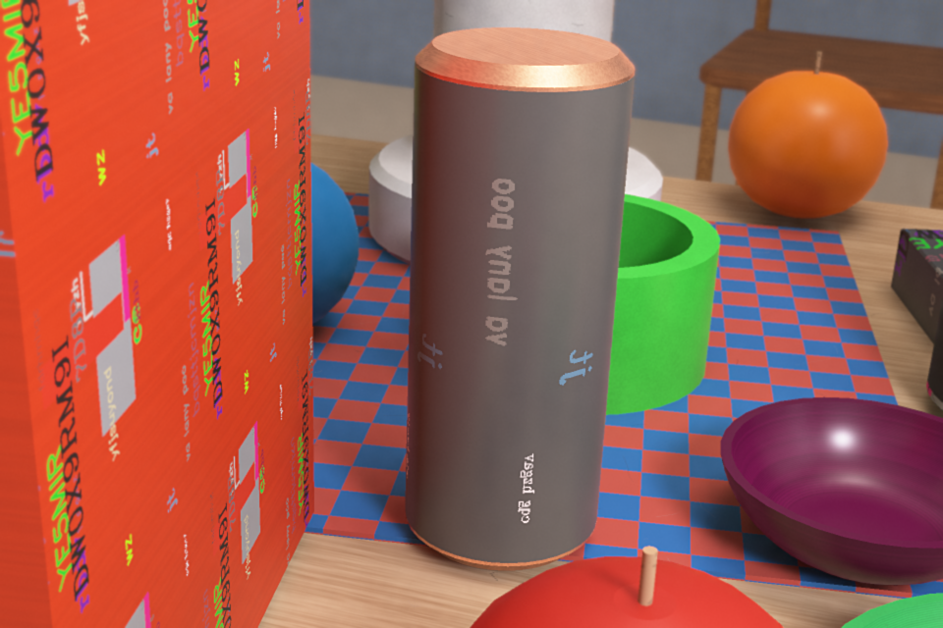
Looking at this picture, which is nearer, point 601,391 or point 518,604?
point 518,604

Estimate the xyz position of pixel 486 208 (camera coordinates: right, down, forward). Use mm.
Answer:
(4, -25, 311)

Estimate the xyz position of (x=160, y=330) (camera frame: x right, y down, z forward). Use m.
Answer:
(-0.055, 0.003, 0.238)

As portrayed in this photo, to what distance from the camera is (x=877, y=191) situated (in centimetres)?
315.5

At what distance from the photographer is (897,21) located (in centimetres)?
336.7

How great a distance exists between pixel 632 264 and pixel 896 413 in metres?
0.134

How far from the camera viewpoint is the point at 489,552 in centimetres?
34.6

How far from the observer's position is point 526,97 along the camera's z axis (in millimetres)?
299

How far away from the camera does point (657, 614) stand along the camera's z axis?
0.734ft

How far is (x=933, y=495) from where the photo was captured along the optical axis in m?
0.381

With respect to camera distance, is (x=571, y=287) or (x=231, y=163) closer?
(x=231, y=163)

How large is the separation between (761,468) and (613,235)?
3.87 inches

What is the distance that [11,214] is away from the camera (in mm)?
177

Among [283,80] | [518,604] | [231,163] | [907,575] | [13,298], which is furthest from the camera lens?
[907,575]

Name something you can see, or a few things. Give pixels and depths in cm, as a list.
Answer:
- bowl (844, 485): 39.1 cm

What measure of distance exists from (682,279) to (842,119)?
20.7cm

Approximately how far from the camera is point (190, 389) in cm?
25.7

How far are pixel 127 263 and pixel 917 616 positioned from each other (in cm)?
19.4
